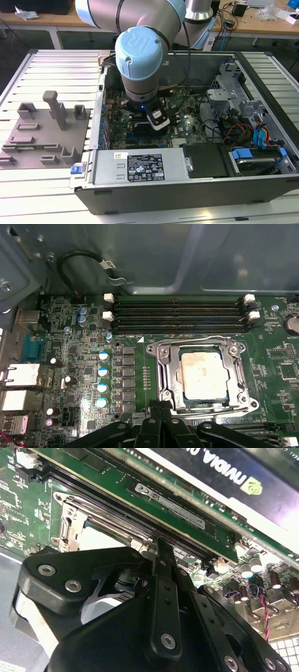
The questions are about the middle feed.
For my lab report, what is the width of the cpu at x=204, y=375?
5 centimeters
